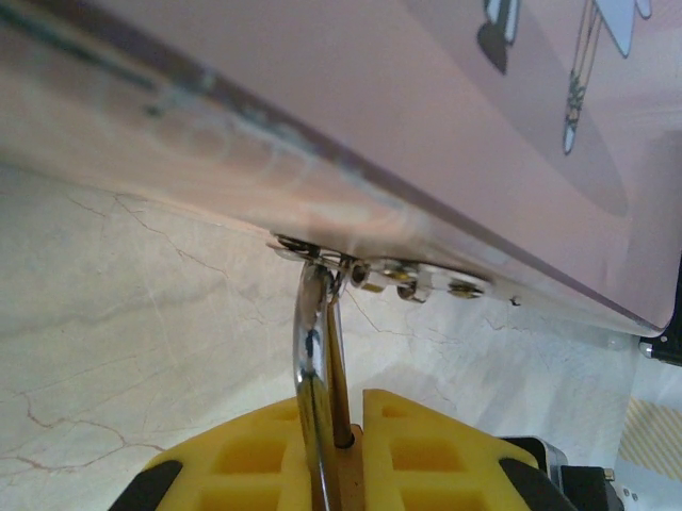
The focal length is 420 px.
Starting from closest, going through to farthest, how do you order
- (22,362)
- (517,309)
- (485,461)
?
(485,461), (22,362), (517,309)

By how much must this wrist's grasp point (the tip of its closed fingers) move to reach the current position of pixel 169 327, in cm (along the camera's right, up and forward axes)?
(-4.4, 1.7, 1.6)

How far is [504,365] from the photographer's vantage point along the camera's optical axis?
259 millimetres

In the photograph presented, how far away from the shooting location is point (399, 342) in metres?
0.18

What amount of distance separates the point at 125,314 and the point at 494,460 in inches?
3.39

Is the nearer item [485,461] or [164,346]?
[485,461]

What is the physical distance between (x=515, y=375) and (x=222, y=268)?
22.7 centimetres

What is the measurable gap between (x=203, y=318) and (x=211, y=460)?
2.26 inches

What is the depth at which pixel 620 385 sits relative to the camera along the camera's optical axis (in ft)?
1.64

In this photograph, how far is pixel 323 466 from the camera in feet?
0.20

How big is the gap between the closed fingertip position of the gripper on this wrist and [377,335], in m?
0.08

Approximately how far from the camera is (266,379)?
0.13 meters

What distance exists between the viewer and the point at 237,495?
57 millimetres

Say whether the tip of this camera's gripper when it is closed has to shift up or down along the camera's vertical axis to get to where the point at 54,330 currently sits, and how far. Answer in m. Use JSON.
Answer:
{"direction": "up", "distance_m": 0.019}

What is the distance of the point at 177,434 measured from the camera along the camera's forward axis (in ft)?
0.38

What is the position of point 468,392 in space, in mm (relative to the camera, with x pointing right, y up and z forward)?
(73, -75, 229)

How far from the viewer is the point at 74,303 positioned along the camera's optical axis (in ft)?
0.31

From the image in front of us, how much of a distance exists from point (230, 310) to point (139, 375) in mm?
29

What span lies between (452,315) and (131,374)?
15.1 cm

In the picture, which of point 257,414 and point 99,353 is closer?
point 257,414

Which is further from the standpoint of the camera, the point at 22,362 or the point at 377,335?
the point at 377,335

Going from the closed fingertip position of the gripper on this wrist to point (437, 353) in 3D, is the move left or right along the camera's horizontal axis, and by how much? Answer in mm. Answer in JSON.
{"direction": "right", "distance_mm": 49}

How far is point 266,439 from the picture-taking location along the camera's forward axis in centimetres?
7.0

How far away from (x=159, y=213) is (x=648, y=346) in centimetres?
58.7

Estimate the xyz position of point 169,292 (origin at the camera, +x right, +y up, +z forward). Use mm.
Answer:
(-43, -9, 108)

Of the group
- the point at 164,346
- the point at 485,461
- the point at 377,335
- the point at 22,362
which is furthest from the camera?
the point at 377,335

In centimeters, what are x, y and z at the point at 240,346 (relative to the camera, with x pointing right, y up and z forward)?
(-2.8, -2.7, 12.5)
